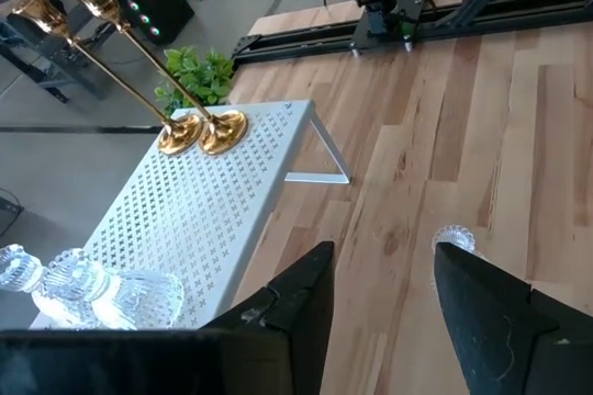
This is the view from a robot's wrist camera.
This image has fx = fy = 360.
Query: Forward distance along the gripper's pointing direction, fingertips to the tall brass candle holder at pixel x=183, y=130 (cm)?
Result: 36.5 centimetres along the approach axis.
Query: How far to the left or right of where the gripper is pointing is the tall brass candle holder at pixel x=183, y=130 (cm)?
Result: 22.7 centimetres left to line up with the tall brass candle holder at pixel x=183, y=130.
